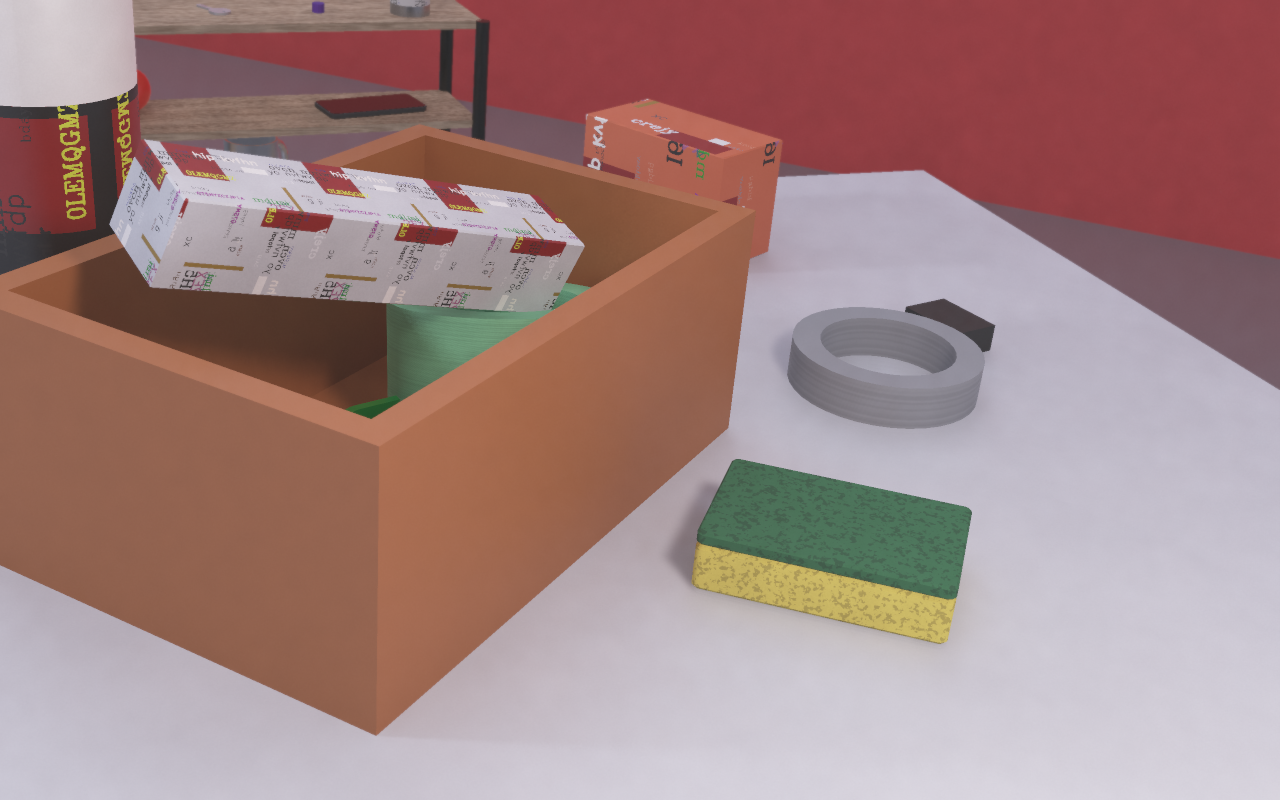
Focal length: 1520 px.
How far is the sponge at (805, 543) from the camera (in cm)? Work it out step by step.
Physical span ~ 11.0 cm
Edge pixels: (702, 521), (960, 577)
Span in pixels = sqrt((960 - 702)**2 + (577 - 521)**2) = 264 px
Distance from the camera = focal length * physical span / span in pixels = 1520 * 11.0 / 264 = 63.3 cm
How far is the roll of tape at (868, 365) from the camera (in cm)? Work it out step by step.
Physical span ~ 10.3 cm
Edge pixels: (790, 354), (980, 381)
Span in pixels = sqrt((980 - 790)**2 + (381 - 354)**2) = 192 px
Distance from the camera = focal length * physical span / span in pixels = 1520 * 10.3 / 192 = 81.5 cm
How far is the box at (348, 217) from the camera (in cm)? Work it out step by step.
Physical span ~ 5.6 cm
Edge pixels: (337, 299), (356, 170)
Span in pixels = sqrt((356 - 337)**2 + (299 - 170)**2) = 130 px
Distance from the camera = focal length * physical span / span in pixels = 1520 * 5.6 / 130 = 65.5 cm
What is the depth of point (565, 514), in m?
0.643
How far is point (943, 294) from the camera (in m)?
0.988
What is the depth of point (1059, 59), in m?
3.725
